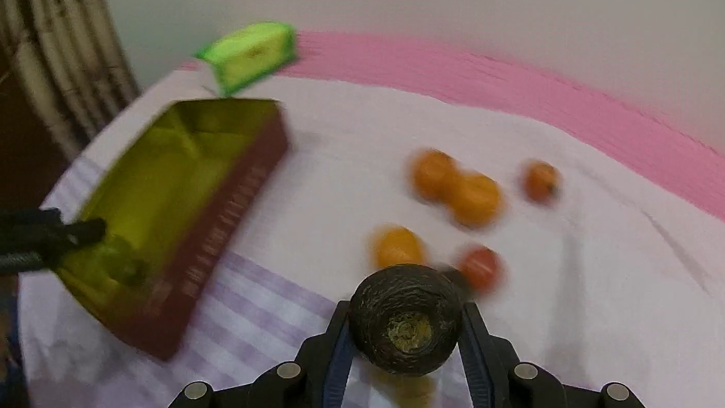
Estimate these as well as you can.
If this image were mirrored left-to-right, would the green tissue pack then be to the right or left of the dark wrinkled fruit at 405,310? right
If the green tissue pack tows the dark wrinkled fruit at 405,310 behind it, which way is the pair heading in the image, right or left? left
If the robot collected items in top-down order as shown in the photo, which of the green tissue pack or the smaller orange-red tomato at 480,266 would be collected later? the smaller orange-red tomato
